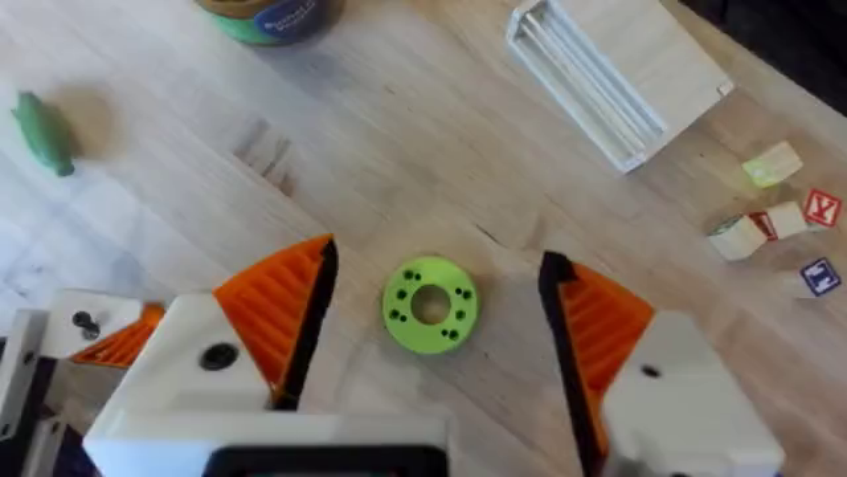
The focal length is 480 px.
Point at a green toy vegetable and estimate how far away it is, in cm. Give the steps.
Position in the image: (43, 133)
Edge pixels: (18, 92), (72, 172)
Size in the image = √((72 - 18)² + (172 - 92)²) = 97 px
Actual size ≈ 9.0 cm
Depth = focal length × actual size / size in the image = 480 × 9.0 / 97 = 44.5 cm
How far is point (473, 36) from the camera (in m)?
0.498
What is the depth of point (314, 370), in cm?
45.6
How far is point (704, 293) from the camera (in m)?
0.465
